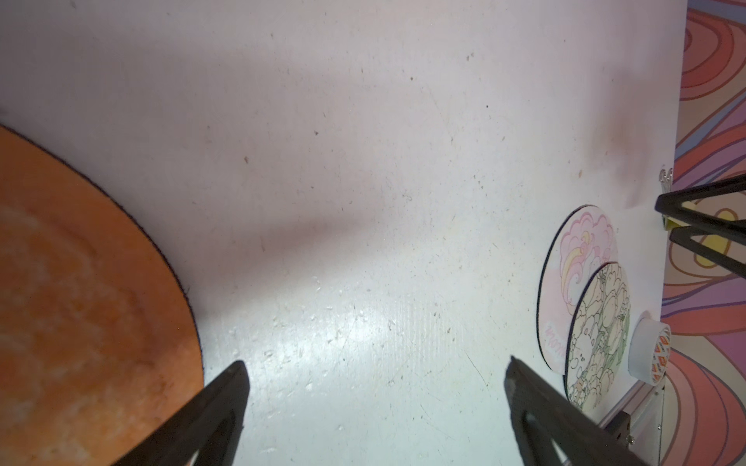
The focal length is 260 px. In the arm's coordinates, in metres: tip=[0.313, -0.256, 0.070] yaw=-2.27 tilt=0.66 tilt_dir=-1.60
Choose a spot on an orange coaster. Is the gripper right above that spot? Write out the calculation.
Orange coaster: pixel (81, 302)
Spot straight below the gripper: (320, 322)
Gap right in the image ≈ -0.088 m
Gap up in the image ≈ 0.028 m
Image right, in the arm's axes = (cos(yaw), sin(yaw)) = (cos(-2.27), sin(-2.27)) = (-0.644, -0.765)
Image up, in the arm's axes = (-sin(yaw), cos(yaw)) = (0.765, -0.644)
Move = gap right · image right + gap up · image up = -0.088 · (-0.644, -0.765) + 0.028 · (0.765, -0.644) = (0.078, 0.049) m
New position = tip + move = (0.313, -0.256) + (0.078, 0.049) = (0.391, -0.207) m
Distance to move = √(0.078² + 0.049²) = 0.092 m
Lined up (within 0.02 m)? 0.092 ≥ 0.02, so no
